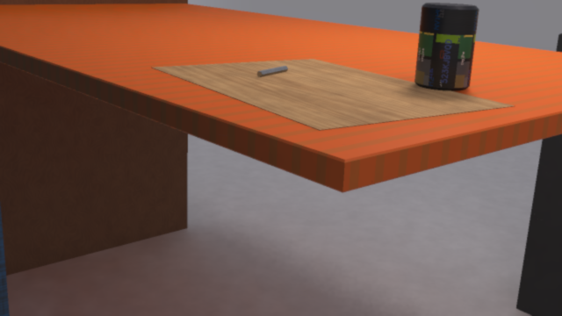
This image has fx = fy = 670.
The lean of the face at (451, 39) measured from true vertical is 0 degrees.
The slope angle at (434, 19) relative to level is 90 degrees.
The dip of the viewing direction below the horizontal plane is 16 degrees.
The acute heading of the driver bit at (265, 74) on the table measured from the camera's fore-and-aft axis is 31 degrees.
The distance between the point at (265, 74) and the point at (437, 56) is 23.5 cm.
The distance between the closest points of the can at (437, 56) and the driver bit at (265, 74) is 18.6 cm.
